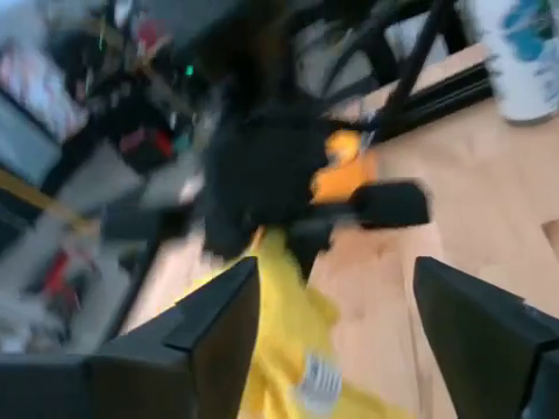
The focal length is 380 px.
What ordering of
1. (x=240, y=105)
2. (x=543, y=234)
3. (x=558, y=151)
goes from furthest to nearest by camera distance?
(x=558, y=151) → (x=543, y=234) → (x=240, y=105)

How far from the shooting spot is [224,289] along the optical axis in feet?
0.273

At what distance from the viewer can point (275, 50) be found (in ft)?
0.624

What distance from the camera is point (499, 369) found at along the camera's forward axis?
67 millimetres

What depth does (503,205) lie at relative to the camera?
390 mm

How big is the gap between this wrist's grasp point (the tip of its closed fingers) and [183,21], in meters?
0.131

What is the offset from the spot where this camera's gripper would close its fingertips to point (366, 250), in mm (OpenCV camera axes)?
(90, 31, 356)

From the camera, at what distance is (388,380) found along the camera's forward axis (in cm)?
33.8

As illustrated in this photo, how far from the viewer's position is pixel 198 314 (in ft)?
0.234

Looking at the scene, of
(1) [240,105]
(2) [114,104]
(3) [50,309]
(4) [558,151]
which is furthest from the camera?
(2) [114,104]

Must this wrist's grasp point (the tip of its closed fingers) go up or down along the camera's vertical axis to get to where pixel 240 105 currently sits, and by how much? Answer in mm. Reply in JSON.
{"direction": "up", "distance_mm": 76}

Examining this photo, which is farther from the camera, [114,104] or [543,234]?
[114,104]

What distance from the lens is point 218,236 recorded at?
0.735 ft

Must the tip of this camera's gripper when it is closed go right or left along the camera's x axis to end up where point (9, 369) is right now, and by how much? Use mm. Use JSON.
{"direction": "left", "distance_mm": 44}

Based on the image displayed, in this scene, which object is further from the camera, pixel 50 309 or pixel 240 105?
pixel 50 309

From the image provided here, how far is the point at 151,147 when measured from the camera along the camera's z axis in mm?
3990

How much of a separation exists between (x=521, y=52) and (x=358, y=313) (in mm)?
332

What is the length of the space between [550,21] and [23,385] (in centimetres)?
49.1

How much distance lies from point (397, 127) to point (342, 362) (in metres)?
0.371

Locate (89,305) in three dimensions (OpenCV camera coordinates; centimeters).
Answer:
(-142.3, 72.4, 293.0)

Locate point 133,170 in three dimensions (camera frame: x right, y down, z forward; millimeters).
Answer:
(-1572, -421, 4216)

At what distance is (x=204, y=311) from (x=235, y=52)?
137 millimetres

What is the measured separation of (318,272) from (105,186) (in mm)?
4699

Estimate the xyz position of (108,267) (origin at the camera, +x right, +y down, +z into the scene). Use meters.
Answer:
(-1.392, 0.475, 3.198)

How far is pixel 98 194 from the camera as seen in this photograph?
183.64 inches

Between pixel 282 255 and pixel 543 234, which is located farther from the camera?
pixel 543 234

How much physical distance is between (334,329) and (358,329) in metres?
0.027
